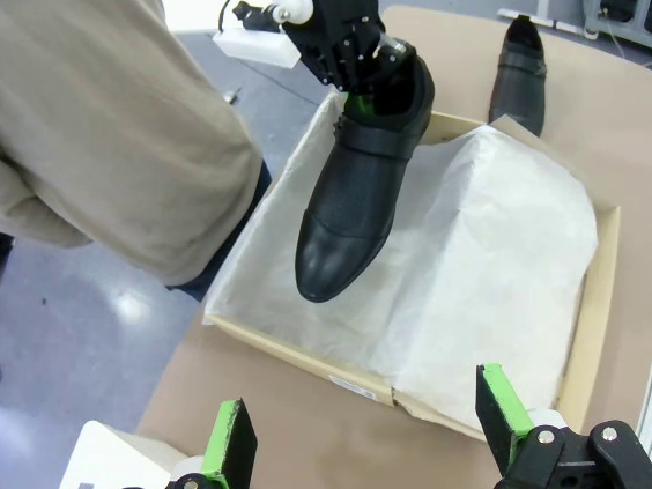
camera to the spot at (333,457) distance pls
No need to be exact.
Roughly 18 inches from the viewpoint.
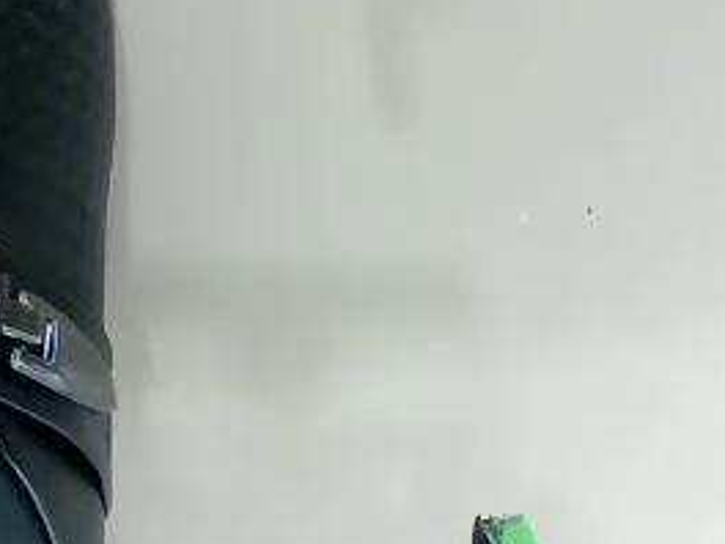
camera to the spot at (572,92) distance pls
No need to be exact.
Roughly 9 inches from the viewpoint.
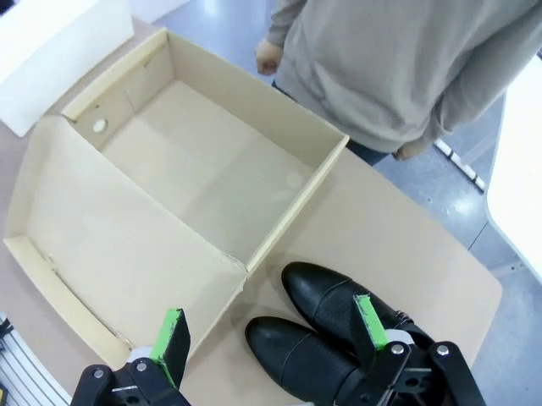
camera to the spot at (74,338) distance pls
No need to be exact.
Roughly 14 inches from the viewpoint.
